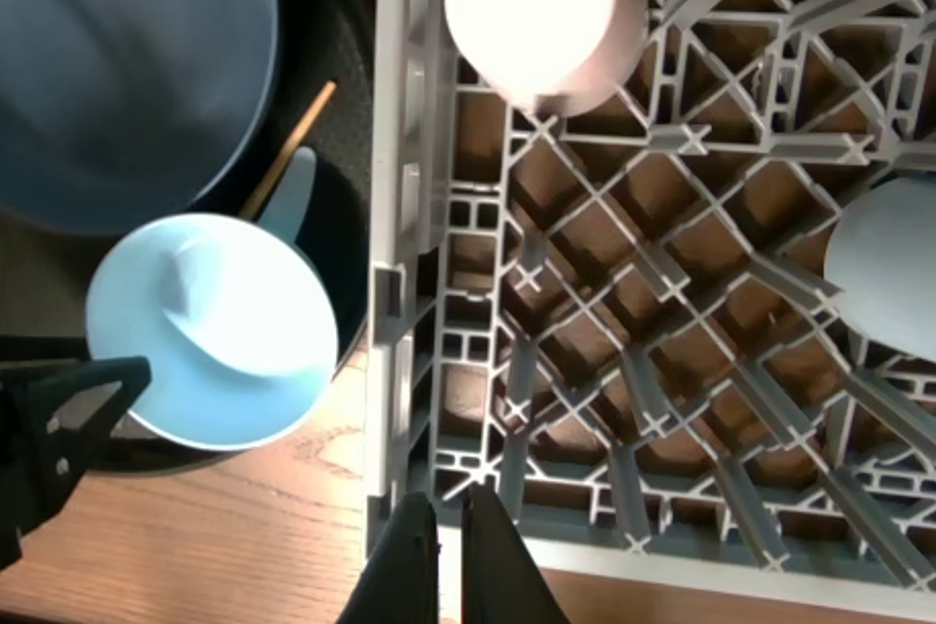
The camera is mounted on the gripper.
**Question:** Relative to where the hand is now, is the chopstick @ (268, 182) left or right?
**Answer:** Left!

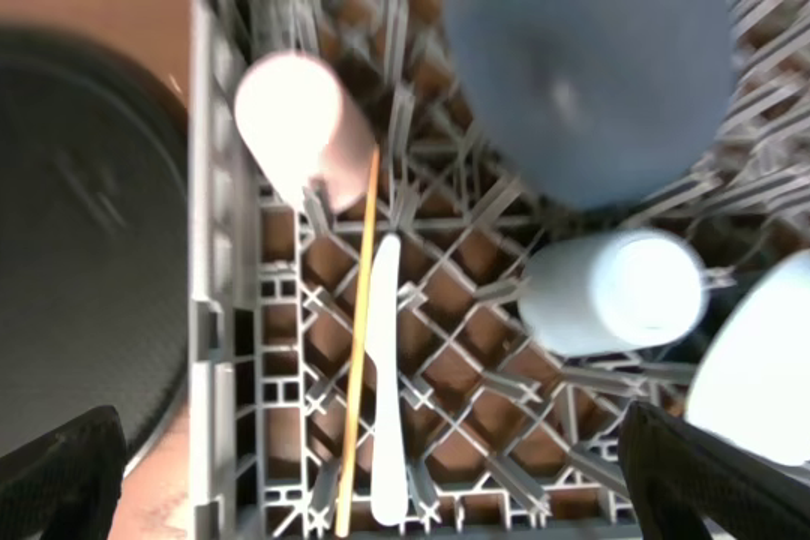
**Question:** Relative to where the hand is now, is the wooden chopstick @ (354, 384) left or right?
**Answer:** Left!

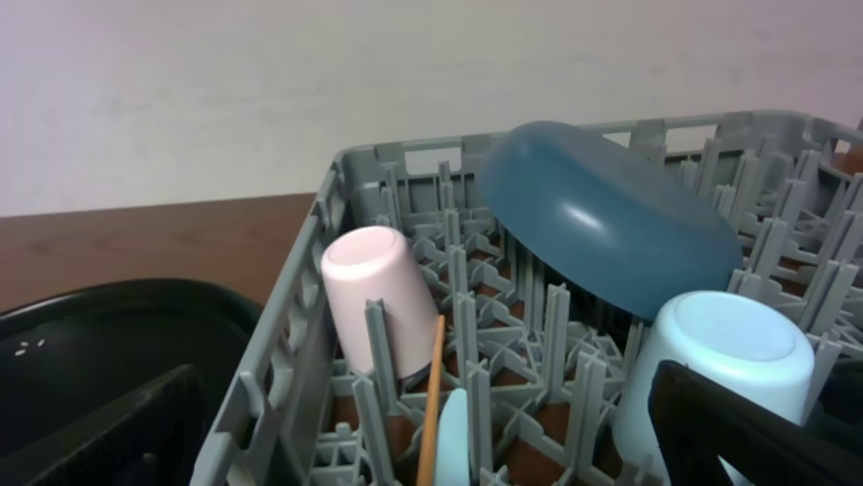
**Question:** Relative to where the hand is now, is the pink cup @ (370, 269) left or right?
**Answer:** Left!

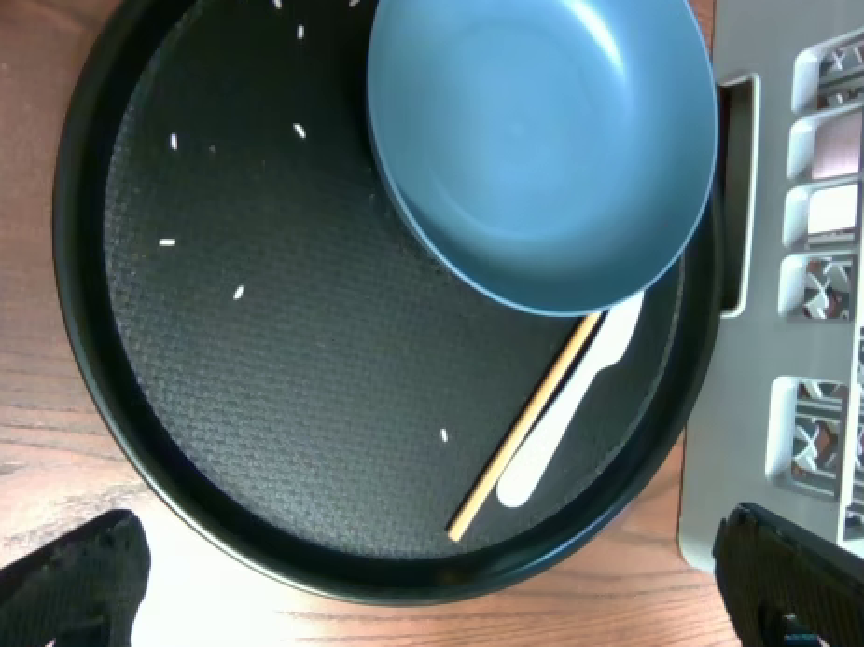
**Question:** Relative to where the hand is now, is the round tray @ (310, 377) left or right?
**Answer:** Left!

